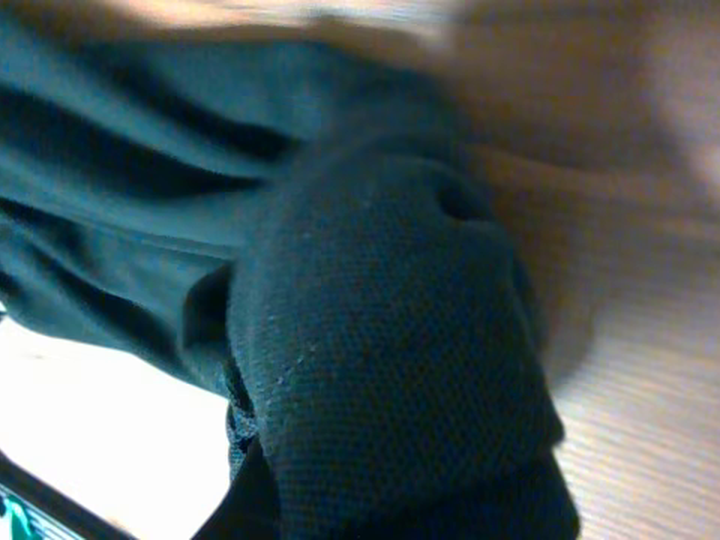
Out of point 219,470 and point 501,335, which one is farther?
point 219,470

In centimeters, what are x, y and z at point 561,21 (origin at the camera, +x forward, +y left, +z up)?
(12.6, -5.0, 6.2)

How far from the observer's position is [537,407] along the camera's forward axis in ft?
0.266

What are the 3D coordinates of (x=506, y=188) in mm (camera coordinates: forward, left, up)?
(151, -44, 25)

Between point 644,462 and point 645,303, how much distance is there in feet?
0.211

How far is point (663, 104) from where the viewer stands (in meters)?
0.127

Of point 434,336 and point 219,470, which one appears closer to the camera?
point 434,336

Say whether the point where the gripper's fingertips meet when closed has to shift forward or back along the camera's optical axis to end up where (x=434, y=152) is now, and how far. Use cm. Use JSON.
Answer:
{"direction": "forward", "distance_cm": 3.7}

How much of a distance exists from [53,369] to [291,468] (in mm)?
343

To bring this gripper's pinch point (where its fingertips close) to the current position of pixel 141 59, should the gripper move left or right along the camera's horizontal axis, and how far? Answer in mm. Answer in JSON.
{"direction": "left", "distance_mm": 72}

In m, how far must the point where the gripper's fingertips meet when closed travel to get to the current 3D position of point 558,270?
0.100

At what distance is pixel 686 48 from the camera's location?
0.394 ft

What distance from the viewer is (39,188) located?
0.656 feet

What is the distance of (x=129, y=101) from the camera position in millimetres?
175

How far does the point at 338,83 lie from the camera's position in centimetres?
14.8

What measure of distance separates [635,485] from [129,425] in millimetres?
294

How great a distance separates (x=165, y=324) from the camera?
23.7 centimetres

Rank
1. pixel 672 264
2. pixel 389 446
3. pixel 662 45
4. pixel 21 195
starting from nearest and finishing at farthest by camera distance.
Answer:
pixel 389 446
pixel 662 45
pixel 672 264
pixel 21 195

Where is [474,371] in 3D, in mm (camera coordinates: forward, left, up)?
(79, -18, -16)

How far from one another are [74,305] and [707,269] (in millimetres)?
262

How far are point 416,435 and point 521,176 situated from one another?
10.1 centimetres

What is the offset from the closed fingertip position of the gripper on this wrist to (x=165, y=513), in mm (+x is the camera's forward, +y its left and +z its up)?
(273, 143, -157)

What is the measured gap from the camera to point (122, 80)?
177mm

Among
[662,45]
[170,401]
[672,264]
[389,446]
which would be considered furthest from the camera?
[170,401]

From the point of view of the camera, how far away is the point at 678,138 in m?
0.129

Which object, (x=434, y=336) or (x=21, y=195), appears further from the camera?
(x=21, y=195)

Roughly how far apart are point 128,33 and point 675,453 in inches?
9.63
